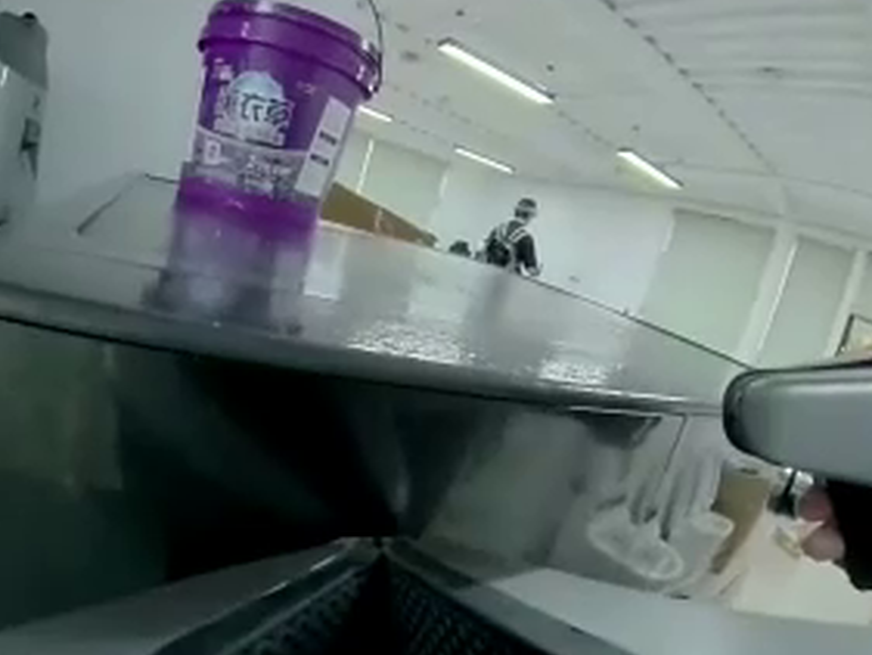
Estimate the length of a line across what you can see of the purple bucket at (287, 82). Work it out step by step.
Real span ≈ 13.3 cm
Edges: (205, 73), (361, 104)
Apparent span = √((361 - 205)² + (104 - 73)²) = 159 px
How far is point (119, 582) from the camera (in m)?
0.084
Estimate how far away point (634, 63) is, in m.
2.908
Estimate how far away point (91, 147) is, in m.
1.173
